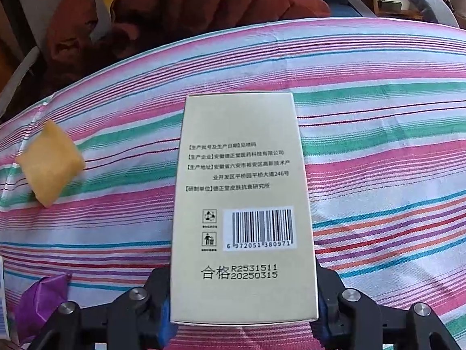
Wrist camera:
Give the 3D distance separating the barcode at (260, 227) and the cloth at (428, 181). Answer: 0.12 metres.
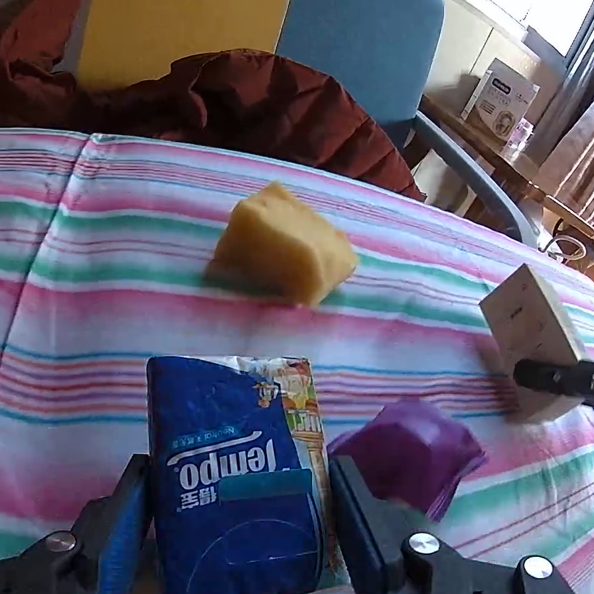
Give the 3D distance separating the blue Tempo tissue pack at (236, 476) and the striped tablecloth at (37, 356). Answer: 0.11 metres.
